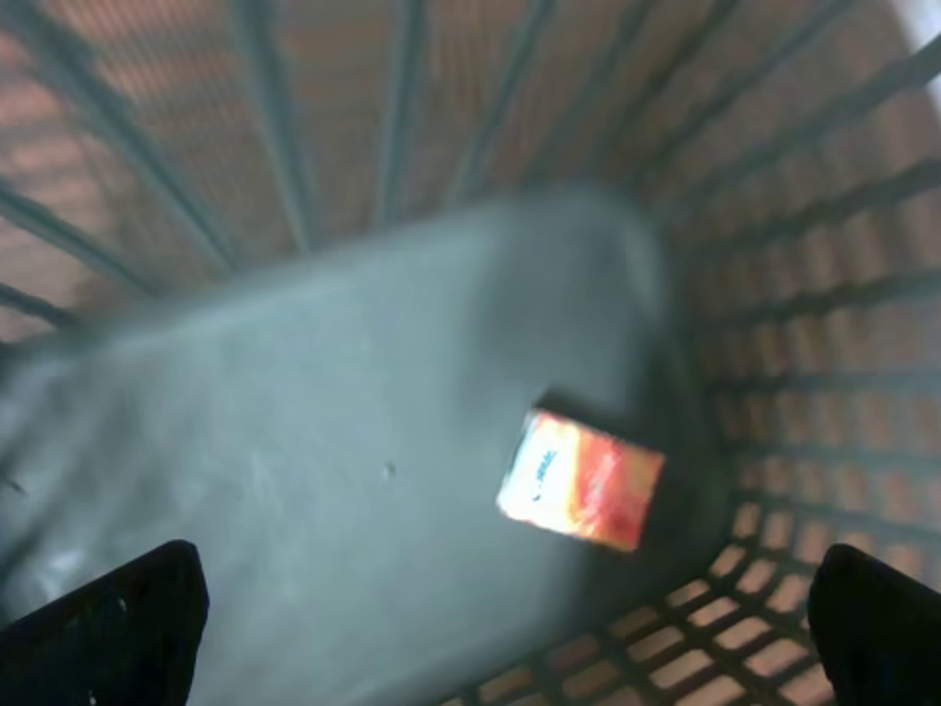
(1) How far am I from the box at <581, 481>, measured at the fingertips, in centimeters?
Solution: 23.0 cm.
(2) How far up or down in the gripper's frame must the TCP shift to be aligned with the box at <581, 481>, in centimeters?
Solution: Down 12.6 cm.
